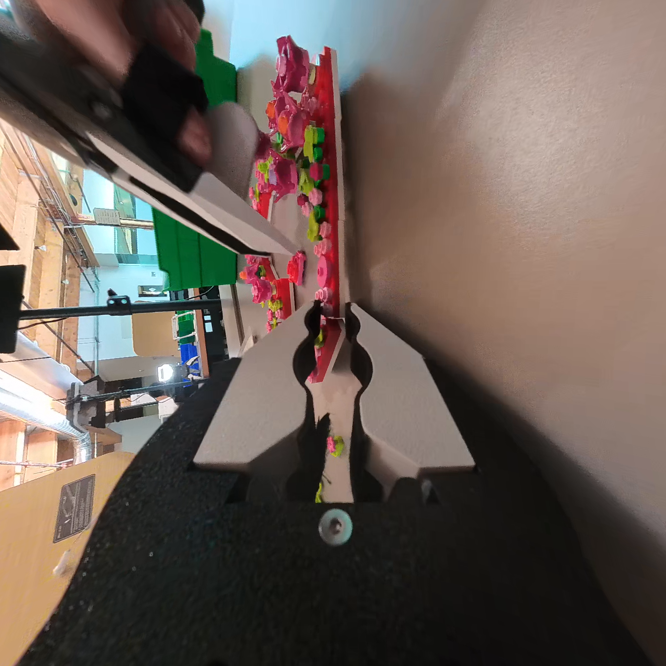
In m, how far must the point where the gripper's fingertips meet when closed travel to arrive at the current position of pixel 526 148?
0.099

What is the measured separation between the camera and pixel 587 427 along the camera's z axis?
67 mm

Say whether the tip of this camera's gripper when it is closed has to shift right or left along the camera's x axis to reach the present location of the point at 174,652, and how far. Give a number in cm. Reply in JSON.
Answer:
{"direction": "left", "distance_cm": 2.1}

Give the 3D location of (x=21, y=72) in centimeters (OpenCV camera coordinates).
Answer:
(-10.5, -8.8, 9.5)

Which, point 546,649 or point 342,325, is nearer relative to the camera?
point 546,649

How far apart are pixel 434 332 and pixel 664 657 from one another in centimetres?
8.8

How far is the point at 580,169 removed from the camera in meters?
0.064

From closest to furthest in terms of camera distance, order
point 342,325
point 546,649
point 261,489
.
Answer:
1. point 546,649
2. point 261,489
3. point 342,325

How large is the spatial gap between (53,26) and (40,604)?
1.662ft

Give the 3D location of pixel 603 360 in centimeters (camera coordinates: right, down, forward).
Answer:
(6.2, 0.6, 6.4)

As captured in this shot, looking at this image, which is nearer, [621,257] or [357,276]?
[621,257]

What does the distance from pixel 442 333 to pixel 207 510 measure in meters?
0.088

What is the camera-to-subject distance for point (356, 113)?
0.136m

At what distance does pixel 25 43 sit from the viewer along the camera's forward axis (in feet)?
0.312

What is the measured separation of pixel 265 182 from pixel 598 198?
0.194 m

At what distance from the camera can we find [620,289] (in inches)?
2.37

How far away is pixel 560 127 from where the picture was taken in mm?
67

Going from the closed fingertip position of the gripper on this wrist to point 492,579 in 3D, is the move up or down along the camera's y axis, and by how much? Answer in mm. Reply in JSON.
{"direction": "down", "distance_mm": 54}

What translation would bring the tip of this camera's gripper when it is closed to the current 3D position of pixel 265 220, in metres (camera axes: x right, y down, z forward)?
(-0.038, -0.049, 0.006)

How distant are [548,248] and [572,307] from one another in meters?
0.016

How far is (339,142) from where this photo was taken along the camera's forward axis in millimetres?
131

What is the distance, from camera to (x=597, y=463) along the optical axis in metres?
0.066

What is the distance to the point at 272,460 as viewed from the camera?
0.066m

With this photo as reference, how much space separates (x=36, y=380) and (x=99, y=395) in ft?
13.662

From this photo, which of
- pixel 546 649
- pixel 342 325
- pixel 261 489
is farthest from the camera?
pixel 342 325

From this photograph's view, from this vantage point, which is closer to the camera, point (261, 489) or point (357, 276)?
point (261, 489)

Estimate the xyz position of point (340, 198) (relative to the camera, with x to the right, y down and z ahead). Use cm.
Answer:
(0.3, -6.5, 13.5)
